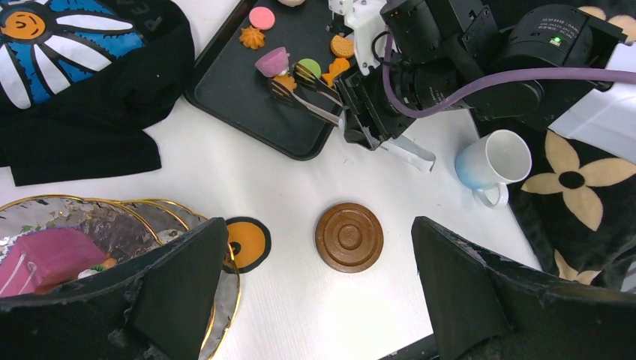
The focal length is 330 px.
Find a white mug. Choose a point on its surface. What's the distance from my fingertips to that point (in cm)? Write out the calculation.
Where the fingertips would meet: at (319, 221), depth ~ 14.9 cm
White mug: at (491, 159), depth ~ 55.3 cm
Forward = object depth - fingertip depth = 55.3 - 14.9 = 40.4 cm
Right of the fingertips ~ 29.0 cm
Down from the fingertips ~ -5.6 cm
Straight-line distance = sqrt(forward**2 + right**2 + down**2) = sqrt(40.4**2 + 29.0**2 + (-5.6)**2) = 50.0 cm
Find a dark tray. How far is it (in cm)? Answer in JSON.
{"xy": [240, 94], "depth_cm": 53.1}
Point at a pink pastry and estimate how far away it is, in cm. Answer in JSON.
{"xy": [45, 255], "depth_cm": 19.4}
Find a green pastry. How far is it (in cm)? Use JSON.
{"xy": [309, 67], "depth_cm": 56.5}
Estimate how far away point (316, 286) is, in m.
0.486
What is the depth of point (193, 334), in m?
0.108
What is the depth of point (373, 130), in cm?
38.9
